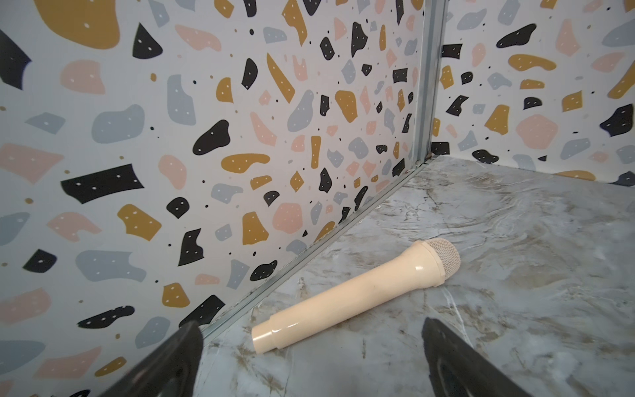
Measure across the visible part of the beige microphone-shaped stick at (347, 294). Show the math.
Physical size ≈ 22.8 cm
Opposite edges: (251, 333), (457, 251)
Size in pixels = √((457 − 251)² + (333 − 251)²) = 222 px
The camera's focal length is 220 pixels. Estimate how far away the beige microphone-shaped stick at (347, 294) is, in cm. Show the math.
Distance = focal length × physical size ÷ size in pixels = 220 × 22.8 ÷ 222 = 22.6 cm
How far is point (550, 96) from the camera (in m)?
0.385
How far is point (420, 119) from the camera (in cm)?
52.8
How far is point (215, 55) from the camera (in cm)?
23.7
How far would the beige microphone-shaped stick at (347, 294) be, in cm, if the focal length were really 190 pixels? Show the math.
Distance = focal length × physical size ÷ size in pixels = 190 × 22.8 ÷ 222 = 19.5 cm
